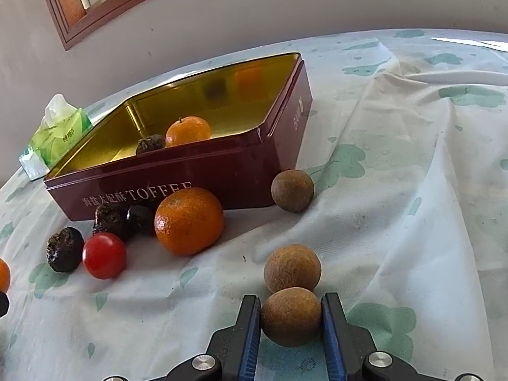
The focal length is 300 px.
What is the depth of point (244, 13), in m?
0.587
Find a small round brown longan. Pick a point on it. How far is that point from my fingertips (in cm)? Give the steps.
Where the fingertips would meet: pixel (292, 311), depth ≈ 12.9 cm
Small round brown longan: pixel (291, 187), depth ≈ 16.5 cm
Forward = object depth − fingertip depth = 16.5 − 12.9 = 3.6 cm
Right of the fingertips ≈ 0.0 cm
Down from the fingertips ≈ -5.9 cm
Total distance = √(forward² + right² + down²) = √(3.6² + 0.0² + (-5.9)²) = 6.9 cm
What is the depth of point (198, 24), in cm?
61.9
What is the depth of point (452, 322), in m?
0.099
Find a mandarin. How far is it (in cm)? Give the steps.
Pixel: (188, 219)
Opposite edges: (158, 239), (219, 202)
Size in pixels = √((219 − 158)² + (239 − 202)²) = 71 px
Physical size ≈ 4.0 cm
Depth = focal length × physical size / size in pixels = 300 × 4.0 / 71 = 16.9 cm
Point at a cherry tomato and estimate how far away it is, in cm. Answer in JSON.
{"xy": [103, 250], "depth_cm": 16.3}
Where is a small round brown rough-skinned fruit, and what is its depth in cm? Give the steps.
Pixel: (291, 310)
Opposite edges: (291, 287), (291, 346)
Size in pixels = 346 − 287 = 59 px
Physical size ≈ 2.2 cm
Depth = focal length × physical size / size in pixels = 300 × 2.2 / 59 = 11.2 cm
